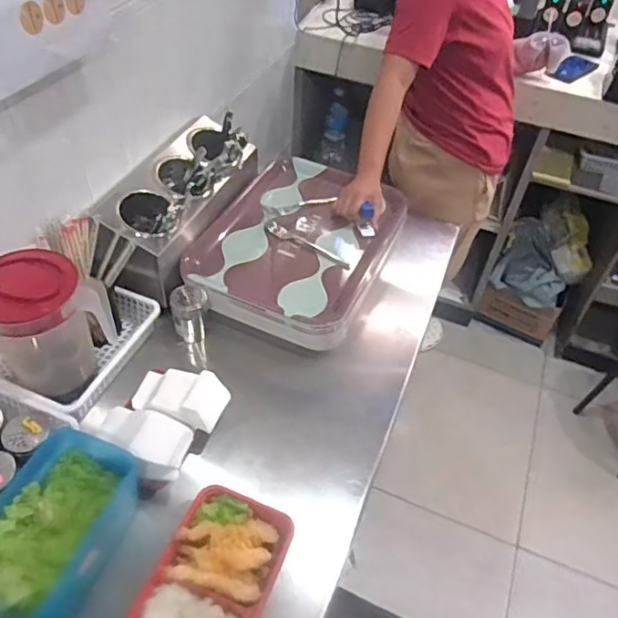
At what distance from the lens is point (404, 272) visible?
49.40 inches

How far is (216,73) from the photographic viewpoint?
1.25 meters

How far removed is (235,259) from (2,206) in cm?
39.8

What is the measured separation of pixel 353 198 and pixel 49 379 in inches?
25.53

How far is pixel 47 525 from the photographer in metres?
0.69

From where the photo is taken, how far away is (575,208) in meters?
2.16

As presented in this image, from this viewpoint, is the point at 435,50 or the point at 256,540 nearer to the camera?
the point at 256,540

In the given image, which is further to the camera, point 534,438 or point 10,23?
point 534,438

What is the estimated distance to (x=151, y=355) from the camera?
1.04 m

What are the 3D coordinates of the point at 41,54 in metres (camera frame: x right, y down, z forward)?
(-0.342, -0.326, 0.717)

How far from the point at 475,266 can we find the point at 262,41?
112.3 cm

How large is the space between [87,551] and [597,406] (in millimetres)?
1902

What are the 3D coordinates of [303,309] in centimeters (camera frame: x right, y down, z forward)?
(-0.9, 0.1, 96.4)

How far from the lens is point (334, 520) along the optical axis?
0.81m

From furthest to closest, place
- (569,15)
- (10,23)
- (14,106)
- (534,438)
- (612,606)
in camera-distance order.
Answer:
(534,438), (569,15), (612,606), (14,106), (10,23)

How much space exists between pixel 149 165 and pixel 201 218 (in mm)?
145

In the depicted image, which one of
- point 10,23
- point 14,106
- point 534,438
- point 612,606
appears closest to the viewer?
point 10,23

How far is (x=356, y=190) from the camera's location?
113.7 centimetres

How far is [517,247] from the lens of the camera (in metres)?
2.04

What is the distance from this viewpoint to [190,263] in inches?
39.77

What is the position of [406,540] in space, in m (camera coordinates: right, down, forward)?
(0.275, 0.657, 1.587)

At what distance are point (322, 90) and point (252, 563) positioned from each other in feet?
5.33

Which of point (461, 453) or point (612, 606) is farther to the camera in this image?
point (461, 453)
